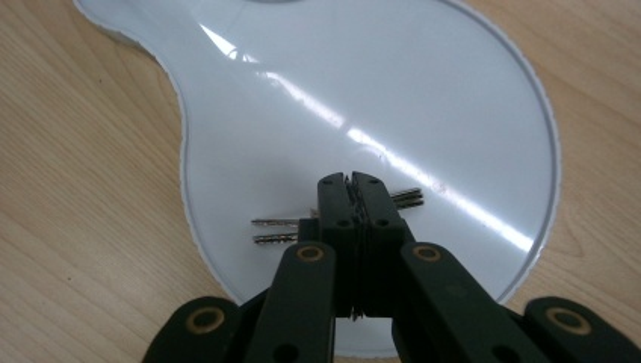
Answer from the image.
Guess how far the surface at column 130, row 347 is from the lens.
about 16.4 centimeters

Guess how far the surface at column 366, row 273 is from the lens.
about 8.1 centimeters

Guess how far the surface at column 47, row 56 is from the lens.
about 16.8 centimeters

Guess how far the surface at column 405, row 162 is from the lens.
about 15.3 centimeters

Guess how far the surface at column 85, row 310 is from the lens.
about 16.6 centimeters

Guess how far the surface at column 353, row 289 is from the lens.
about 8.2 centimeters

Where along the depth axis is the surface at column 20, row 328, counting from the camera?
about 16.7 centimeters

